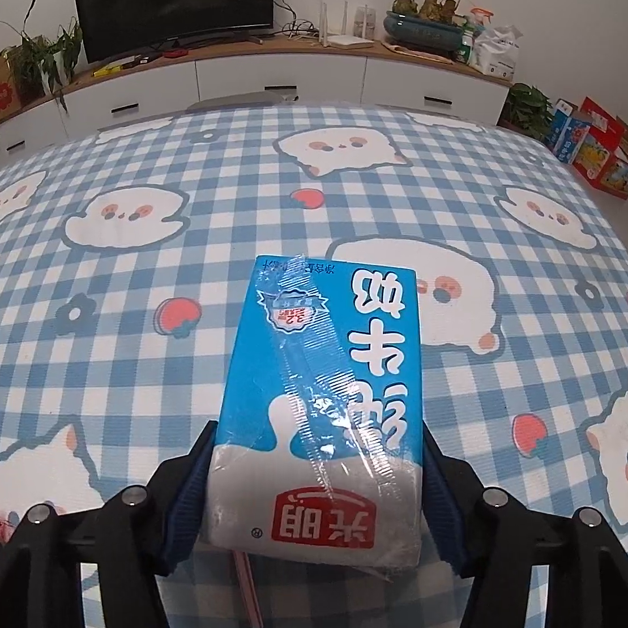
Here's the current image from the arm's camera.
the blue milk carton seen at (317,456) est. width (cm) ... 6.2
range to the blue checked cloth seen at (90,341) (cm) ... 15.9
